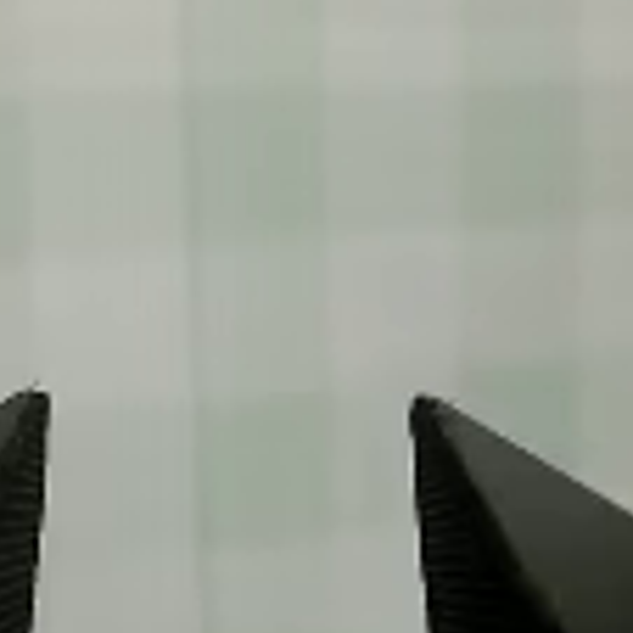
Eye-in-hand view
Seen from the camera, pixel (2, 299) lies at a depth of 31.5 cm.
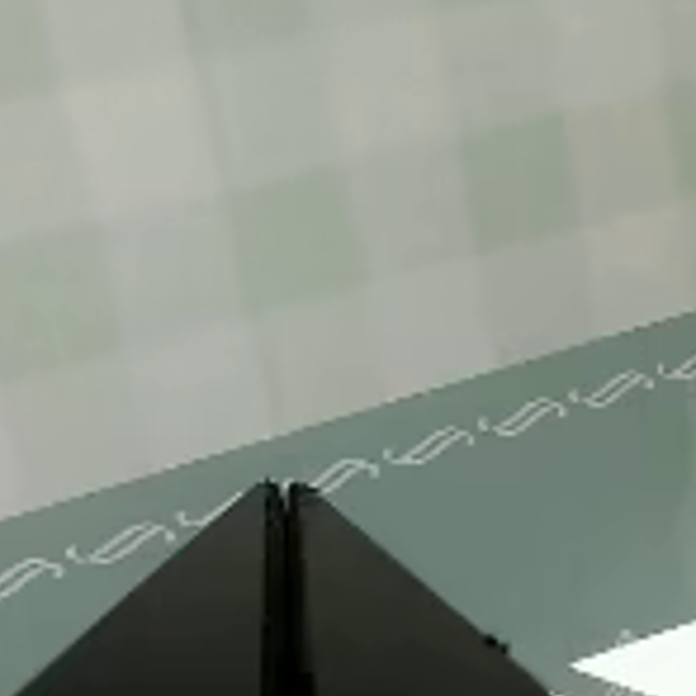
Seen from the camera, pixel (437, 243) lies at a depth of 37.0 cm.
